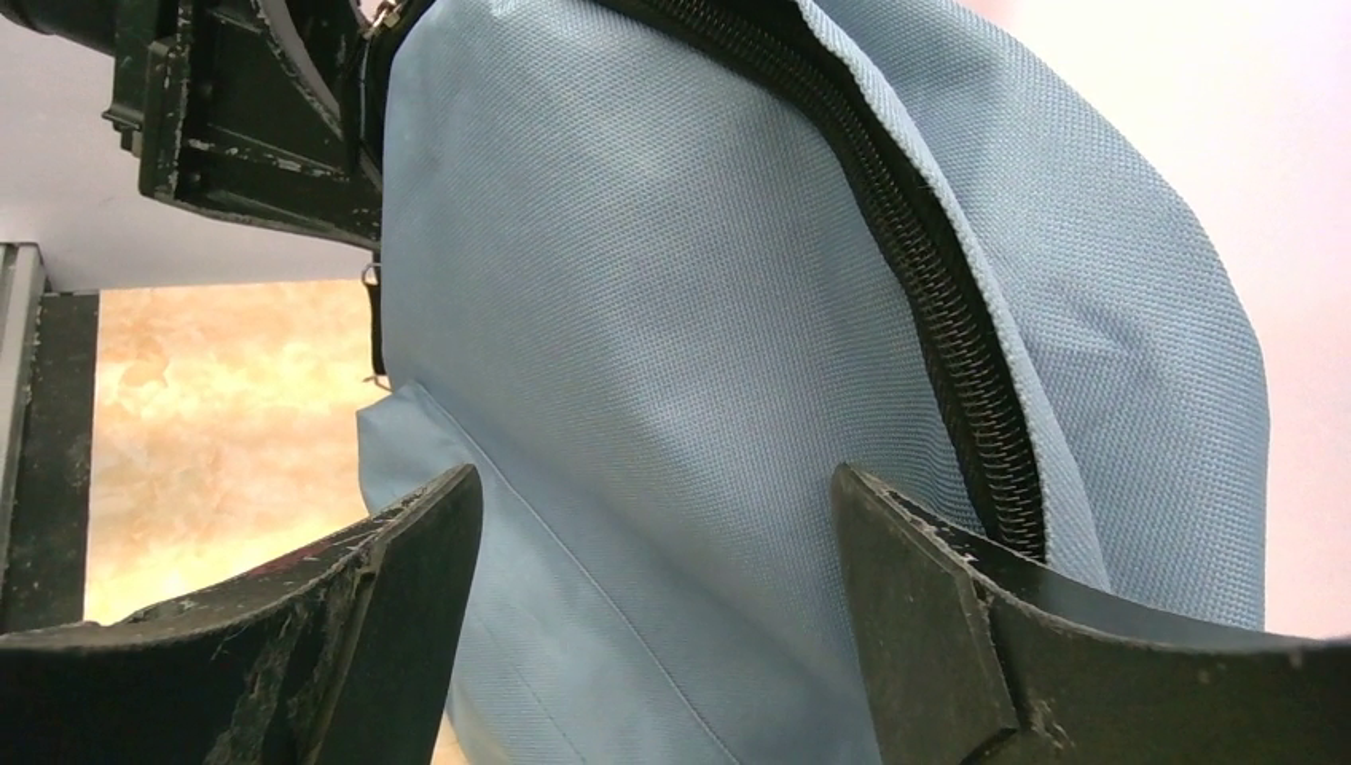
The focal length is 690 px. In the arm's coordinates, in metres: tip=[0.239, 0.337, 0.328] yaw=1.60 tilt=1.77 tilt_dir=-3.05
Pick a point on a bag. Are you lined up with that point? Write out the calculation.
Bag: pixel (786, 246)
Going straight down, the gripper lands at: (545, 742)
Gap right in the picture ≈ 0.013 m
Gap up in the picture ≈ 0.028 m
Picture right, in the arm's axes = (cos(yaw), sin(yaw)) = (cos(1.60), sin(1.60)) = (-0.029, 1.000)
Picture up, in the arm's axes = (-sin(yaw), cos(yaw)) = (-1.000, -0.029)
Move = gap right × picture right + gap up × picture up = 0.013 × (-0.029, 1.000) + 0.028 × (-1.000, -0.029) = (-0.028, 0.012) m
New position = tip + move = (0.239, 0.337) + (-0.028, 0.012) = (0.211, 0.349) m
Length of the move = √((-0.028)² + 0.012²) = 0.030 m
Lined up (within 0.02 m)? 0.030 ≥ 0.02, so no
